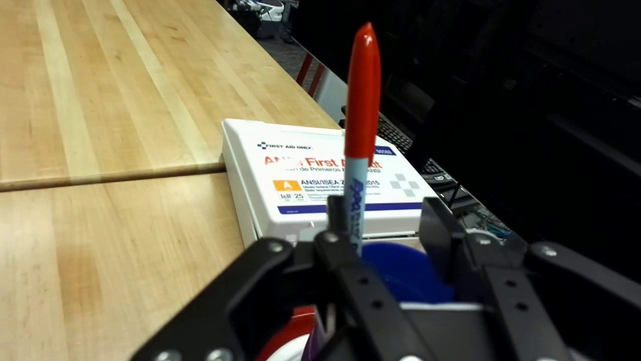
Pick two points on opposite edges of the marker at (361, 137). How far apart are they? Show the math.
Actual size ≈ 1.3 cm
Edges: (344, 136), (375, 139)
Apparent size = √((375 - 344)² + (139 - 136)²) = 31 px
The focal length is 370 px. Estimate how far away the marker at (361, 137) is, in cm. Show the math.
Distance from the camera = focal length × actual size / apparent size = 370 × 1.3 / 31 = 15.5 cm
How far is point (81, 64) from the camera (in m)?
0.539
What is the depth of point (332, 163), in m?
0.414
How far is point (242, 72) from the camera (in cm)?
69.8
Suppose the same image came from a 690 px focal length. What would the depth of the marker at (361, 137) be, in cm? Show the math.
Distance from the camera = focal length × actual size / apparent size = 690 × 1.3 / 31 = 28.9 cm
